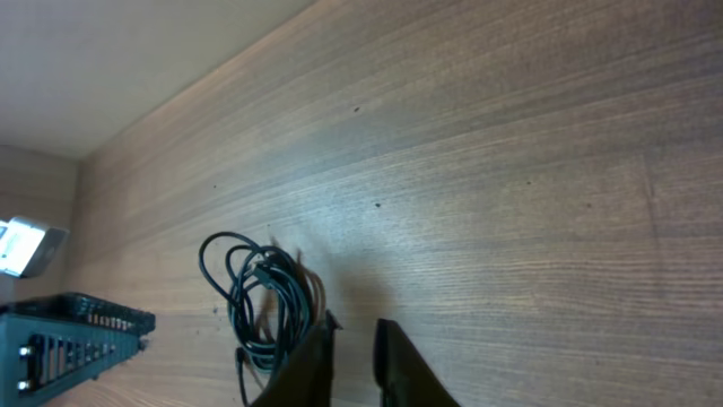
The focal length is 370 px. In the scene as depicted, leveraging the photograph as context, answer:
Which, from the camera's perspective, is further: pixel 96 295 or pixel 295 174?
pixel 96 295

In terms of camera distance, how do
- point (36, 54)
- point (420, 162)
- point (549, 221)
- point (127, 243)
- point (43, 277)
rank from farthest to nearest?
point (43, 277) → point (127, 243) → point (36, 54) → point (420, 162) → point (549, 221)

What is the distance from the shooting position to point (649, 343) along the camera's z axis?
0.733 ft

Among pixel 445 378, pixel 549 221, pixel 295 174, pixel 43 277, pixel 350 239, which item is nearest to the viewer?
pixel 549 221

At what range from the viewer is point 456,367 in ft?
0.951

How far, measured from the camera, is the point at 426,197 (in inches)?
12.99

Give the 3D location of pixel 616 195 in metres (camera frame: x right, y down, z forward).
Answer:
(0.175, -0.005, 0.245)

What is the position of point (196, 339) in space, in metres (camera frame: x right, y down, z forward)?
(-0.225, 0.190, 0.506)

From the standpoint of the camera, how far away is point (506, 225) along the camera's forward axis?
0.285 metres

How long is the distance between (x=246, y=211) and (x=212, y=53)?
10.39 inches

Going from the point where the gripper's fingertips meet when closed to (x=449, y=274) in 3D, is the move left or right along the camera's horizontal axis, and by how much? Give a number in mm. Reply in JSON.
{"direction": "right", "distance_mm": 77}

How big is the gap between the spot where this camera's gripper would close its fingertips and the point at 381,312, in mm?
254

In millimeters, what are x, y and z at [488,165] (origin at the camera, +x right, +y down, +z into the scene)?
(107, -31, 300)

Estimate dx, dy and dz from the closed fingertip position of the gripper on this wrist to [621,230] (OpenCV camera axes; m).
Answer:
(0.175, -0.017, 0.146)

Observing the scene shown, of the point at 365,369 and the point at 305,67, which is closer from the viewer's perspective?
the point at 365,369

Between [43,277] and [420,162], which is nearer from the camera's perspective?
[420,162]

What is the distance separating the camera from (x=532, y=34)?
29.6 centimetres

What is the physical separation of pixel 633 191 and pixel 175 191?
1.991ft

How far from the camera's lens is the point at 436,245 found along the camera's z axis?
0.317 m

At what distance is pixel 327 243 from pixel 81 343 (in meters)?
0.219

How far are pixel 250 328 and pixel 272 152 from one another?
21.7 centimetres

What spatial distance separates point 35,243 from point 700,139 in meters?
0.464

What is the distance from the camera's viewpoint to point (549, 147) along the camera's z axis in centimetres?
27.5

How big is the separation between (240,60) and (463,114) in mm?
382

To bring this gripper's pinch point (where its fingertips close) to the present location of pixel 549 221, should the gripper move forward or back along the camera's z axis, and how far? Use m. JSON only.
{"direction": "forward", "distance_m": 0.172}

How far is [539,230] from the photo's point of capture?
0.886 ft

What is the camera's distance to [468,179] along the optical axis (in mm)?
309
